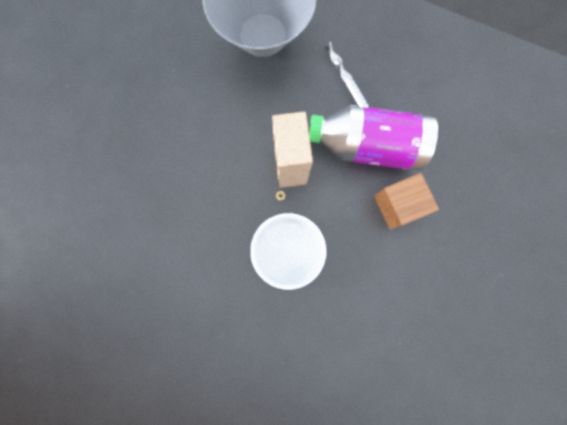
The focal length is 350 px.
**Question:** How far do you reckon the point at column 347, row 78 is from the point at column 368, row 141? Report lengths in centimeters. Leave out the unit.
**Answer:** 11.5

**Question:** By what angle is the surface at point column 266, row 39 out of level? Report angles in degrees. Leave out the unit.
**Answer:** 0

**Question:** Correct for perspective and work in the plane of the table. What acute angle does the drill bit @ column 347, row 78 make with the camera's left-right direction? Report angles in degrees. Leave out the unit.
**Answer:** 63

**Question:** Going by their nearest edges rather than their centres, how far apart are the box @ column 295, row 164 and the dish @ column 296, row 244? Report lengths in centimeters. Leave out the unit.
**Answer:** 3.9

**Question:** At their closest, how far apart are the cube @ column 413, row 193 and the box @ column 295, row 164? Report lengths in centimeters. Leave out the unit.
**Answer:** 8.6

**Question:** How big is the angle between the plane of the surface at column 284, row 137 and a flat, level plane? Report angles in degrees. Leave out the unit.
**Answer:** 0

